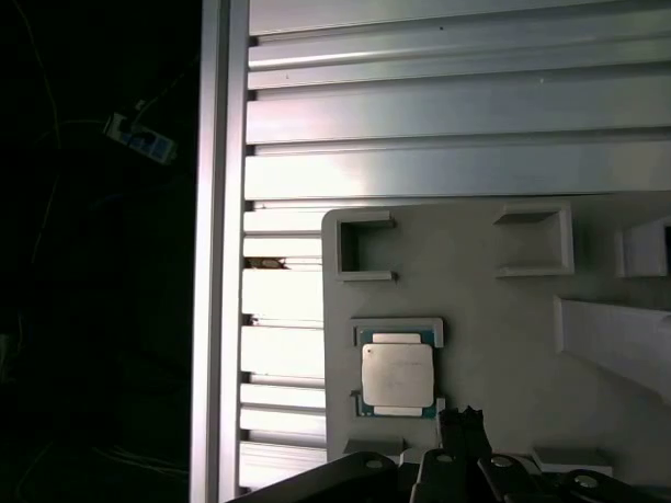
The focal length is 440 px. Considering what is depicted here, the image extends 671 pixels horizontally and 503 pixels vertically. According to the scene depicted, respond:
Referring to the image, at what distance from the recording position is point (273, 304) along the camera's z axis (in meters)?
0.29

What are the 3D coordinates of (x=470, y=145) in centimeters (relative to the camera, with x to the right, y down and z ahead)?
(8.4, -6.6, 27.0)

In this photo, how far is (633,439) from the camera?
0.23 metres

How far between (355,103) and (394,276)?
0.386 feet

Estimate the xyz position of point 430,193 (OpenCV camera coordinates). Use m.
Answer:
(0.059, -0.036, 0.274)

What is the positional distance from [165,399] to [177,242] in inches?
17.28

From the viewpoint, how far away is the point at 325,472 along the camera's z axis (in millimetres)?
100

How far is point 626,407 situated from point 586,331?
6.3cm

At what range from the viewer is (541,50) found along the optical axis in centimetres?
26.4

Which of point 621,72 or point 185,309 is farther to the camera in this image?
point 185,309

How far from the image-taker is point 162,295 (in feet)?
3.98

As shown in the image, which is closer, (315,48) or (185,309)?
(315,48)

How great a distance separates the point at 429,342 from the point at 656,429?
12.6cm

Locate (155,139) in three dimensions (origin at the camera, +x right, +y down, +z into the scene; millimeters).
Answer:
(-522, -324, 1255)

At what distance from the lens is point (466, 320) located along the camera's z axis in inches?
10.11

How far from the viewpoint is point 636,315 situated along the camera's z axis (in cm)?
15.5

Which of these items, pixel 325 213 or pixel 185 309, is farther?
pixel 185 309

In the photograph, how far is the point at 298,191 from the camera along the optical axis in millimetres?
294

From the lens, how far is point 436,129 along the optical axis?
0.28m

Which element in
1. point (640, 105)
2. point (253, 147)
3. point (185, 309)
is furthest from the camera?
point (185, 309)

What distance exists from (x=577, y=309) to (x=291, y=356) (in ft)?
0.56

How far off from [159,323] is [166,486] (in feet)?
1.47

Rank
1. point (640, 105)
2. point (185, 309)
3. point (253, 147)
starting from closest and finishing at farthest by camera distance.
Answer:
point (640, 105)
point (253, 147)
point (185, 309)
